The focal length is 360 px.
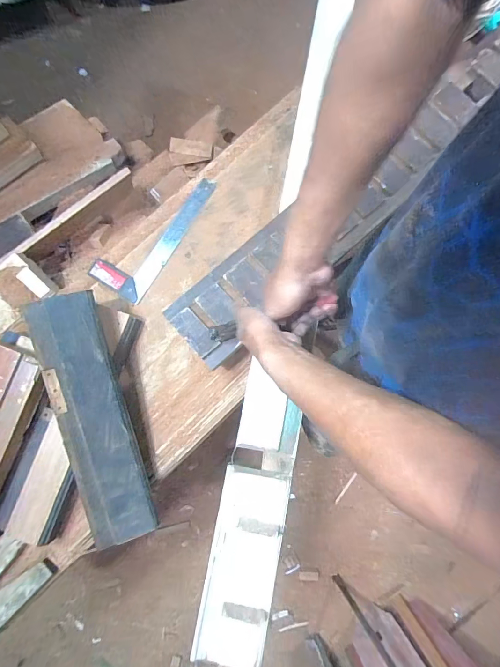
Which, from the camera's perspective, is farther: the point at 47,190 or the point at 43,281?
the point at 47,190

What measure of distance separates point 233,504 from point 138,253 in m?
0.526

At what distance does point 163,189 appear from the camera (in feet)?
3.108

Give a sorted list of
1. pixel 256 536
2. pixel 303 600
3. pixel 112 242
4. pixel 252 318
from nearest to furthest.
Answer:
pixel 252 318
pixel 256 536
pixel 112 242
pixel 303 600

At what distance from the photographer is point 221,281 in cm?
63.8

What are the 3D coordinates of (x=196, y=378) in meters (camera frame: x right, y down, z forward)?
(-0.106, 0.090, 0.715)

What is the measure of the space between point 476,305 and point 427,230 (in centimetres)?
6.5

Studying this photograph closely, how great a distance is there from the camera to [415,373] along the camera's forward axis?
1.108 ft

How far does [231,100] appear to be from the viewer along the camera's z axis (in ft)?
5.821

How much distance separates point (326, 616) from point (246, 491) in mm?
884

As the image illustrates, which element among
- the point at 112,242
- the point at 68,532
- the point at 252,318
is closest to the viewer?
the point at 252,318

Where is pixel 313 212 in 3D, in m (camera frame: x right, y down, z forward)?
(0.062, -0.119, 0.359)

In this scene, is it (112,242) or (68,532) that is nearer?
(68,532)

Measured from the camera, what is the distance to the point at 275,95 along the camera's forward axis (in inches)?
71.45

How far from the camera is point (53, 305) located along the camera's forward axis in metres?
0.593

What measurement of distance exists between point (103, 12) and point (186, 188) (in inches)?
65.38

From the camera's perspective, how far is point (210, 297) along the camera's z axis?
2.050 feet

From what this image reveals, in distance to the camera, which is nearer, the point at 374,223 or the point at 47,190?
the point at 374,223

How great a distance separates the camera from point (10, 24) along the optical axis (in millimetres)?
1732

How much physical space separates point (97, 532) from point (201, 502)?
688mm

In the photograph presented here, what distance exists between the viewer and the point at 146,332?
72.9 centimetres

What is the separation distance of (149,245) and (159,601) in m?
1.176

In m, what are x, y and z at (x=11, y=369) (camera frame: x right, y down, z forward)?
(-0.411, 0.062, 0.624)
